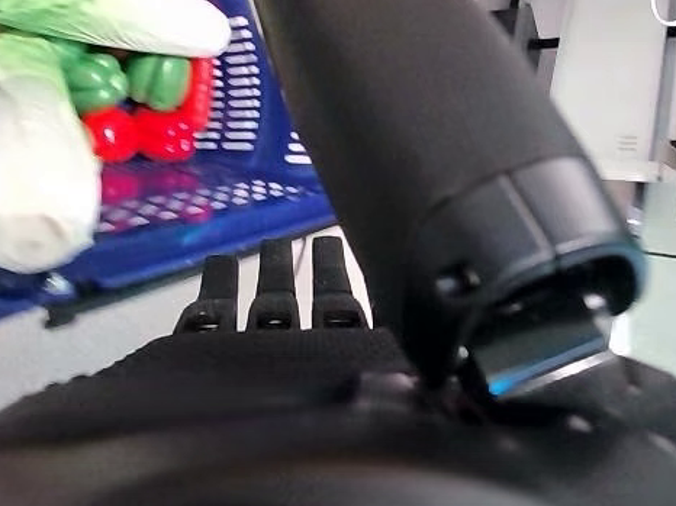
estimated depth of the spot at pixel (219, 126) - 495 millimeters
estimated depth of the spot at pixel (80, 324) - 584 millimeters
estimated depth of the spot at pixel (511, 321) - 55 millimeters
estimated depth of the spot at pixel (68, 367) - 584 millimeters
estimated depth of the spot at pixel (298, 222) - 407 millimeters
